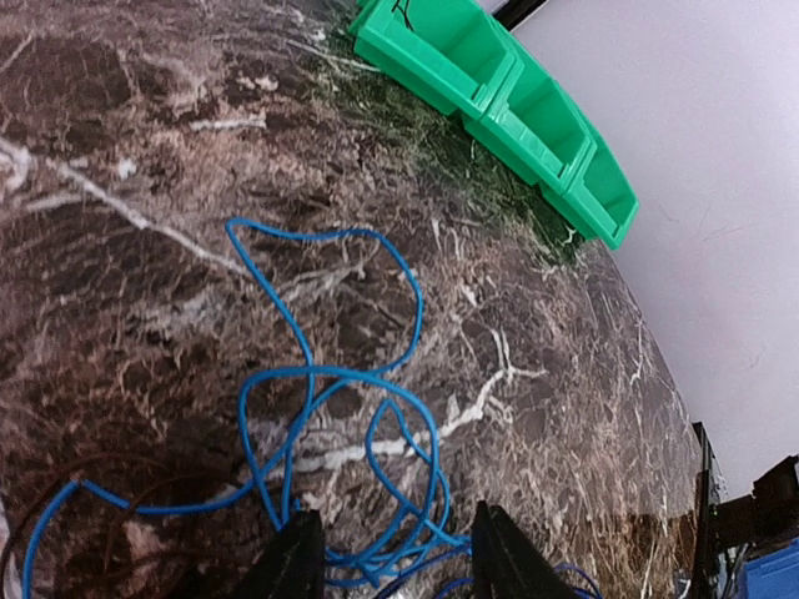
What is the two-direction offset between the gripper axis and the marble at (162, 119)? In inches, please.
The gripper should go 3.8 in left and 3.7 in up.
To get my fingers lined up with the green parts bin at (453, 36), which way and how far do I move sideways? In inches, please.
Best guess: 2.5 in right.
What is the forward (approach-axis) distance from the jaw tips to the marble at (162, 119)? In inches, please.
Still 4.2 in.
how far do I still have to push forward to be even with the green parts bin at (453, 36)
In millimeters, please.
That'd be 405 mm.
